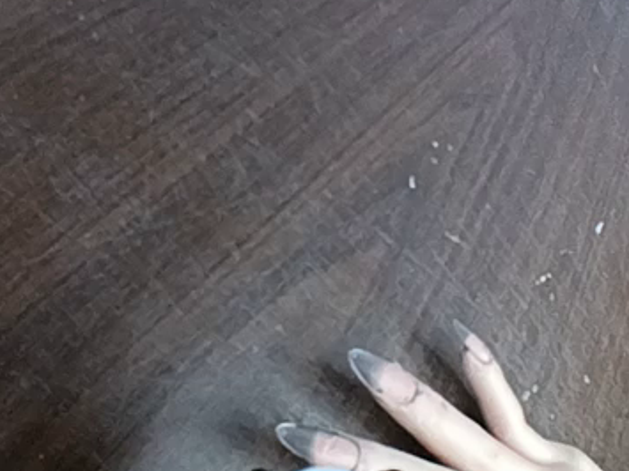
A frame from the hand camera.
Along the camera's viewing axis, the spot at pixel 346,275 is 17.5 cm out.
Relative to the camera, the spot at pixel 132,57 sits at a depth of 15.2 cm.
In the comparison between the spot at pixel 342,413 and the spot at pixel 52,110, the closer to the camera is the spot at pixel 52,110.
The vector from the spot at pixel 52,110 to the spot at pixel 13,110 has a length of 1.0 cm.
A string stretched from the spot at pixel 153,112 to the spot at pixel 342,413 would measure 9.7 cm.
